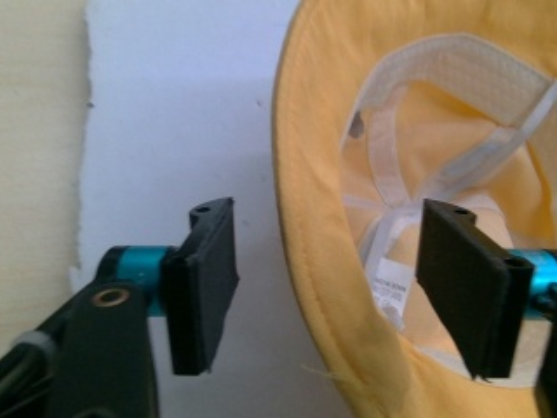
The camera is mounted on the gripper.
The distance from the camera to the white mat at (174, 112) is twenty-two centimetres.
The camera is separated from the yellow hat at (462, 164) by twenty centimetres.
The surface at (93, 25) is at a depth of twenty-five centimetres.
